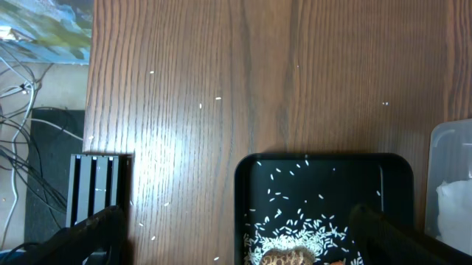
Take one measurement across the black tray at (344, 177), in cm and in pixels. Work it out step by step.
Actual size ≈ 18.8 cm
Edges: (235, 209), (413, 209)
Size in pixels = 413 − 235 = 178 px
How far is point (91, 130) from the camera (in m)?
0.30
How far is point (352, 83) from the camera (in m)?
0.29
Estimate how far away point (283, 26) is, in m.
0.30
